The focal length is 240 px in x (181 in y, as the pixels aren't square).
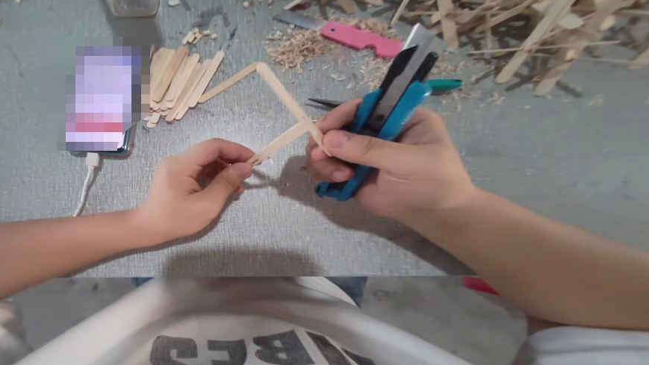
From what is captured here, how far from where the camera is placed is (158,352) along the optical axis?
142mm

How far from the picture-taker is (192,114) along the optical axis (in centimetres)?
25.7

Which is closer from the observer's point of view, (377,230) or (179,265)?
(179,265)

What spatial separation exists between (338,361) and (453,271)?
0.20m

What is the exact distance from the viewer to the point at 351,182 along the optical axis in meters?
0.24

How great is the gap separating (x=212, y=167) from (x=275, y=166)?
0.08 m

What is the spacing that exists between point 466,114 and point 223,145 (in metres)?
0.29

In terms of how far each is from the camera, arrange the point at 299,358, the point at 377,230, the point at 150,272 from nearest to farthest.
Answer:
1. the point at 299,358
2. the point at 150,272
3. the point at 377,230

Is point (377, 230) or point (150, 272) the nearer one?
point (150, 272)

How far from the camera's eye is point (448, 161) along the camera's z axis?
199 mm

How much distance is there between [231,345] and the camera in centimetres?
18.6

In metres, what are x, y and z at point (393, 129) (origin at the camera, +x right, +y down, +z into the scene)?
(0.037, -0.043, 0.199)

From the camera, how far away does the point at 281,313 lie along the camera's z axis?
246 millimetres

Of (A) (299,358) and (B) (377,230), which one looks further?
(B) (377,230)

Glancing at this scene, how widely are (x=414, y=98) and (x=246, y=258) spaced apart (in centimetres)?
21.7

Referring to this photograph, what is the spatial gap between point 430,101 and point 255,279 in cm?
34.3

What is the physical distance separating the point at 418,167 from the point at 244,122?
17.9 cm

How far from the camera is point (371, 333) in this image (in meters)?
0.24

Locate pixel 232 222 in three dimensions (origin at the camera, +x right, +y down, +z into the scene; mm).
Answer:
(-90, 56, 252)

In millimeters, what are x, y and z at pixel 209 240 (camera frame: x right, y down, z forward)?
(-113, 82, 238)

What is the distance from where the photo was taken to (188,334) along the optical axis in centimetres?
17.4

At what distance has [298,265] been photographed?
27.3 cm

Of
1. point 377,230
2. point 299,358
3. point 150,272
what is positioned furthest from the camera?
point 377,230
